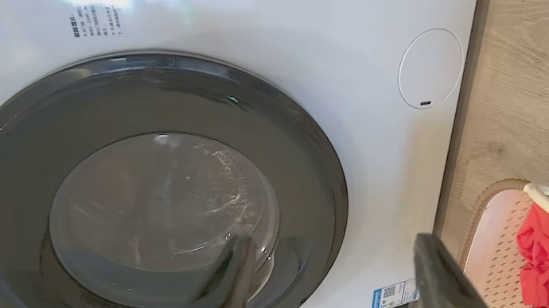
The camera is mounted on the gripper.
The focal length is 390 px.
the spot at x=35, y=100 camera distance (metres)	0.439
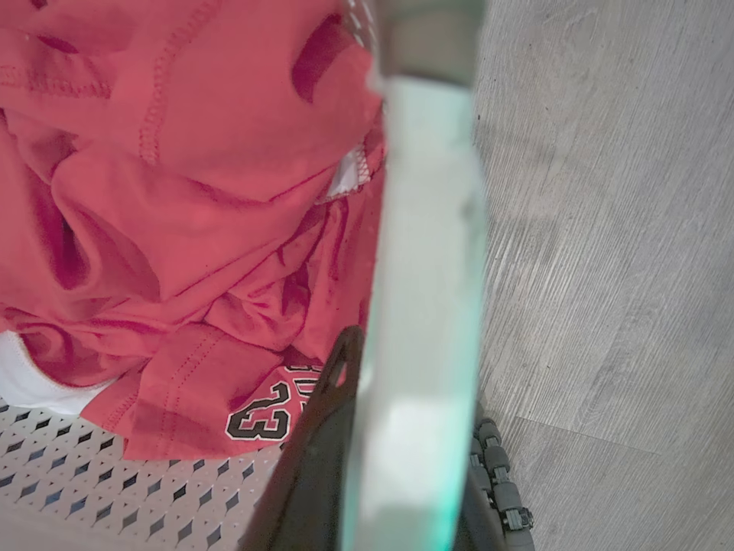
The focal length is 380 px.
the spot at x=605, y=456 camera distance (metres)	0.443
